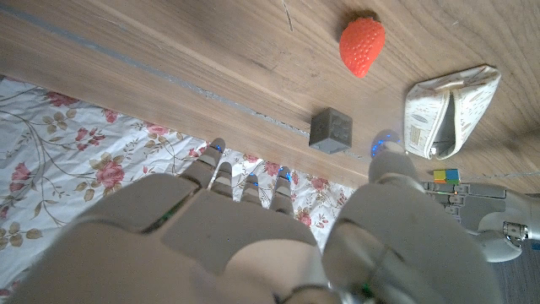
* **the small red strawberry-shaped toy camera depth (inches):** 6.6
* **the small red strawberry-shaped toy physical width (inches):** 1.5
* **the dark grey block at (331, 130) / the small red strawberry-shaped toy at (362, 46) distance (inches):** 6.0
